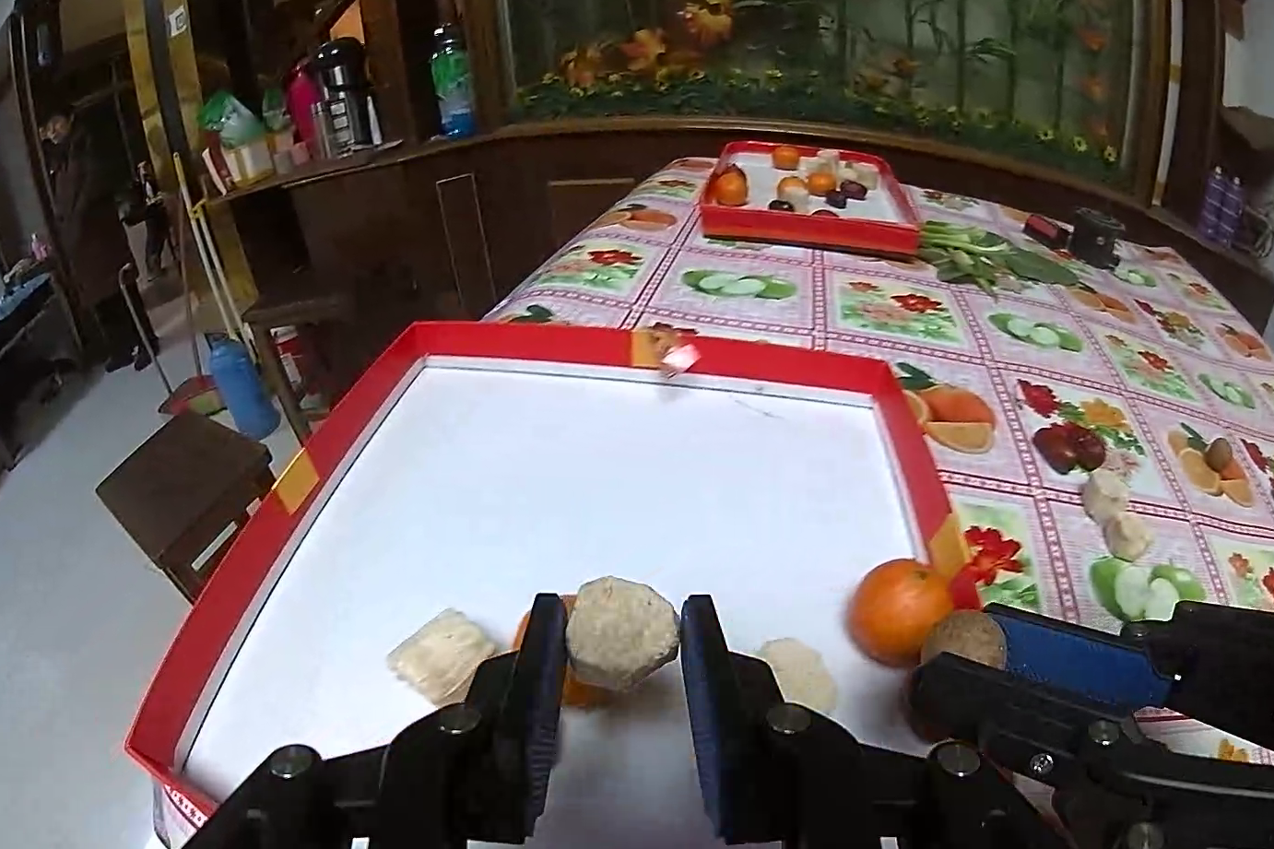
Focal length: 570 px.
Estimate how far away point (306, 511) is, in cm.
21.8
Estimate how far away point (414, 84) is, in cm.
119.8
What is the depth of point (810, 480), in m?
0.24
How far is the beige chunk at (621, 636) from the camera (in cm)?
12.4
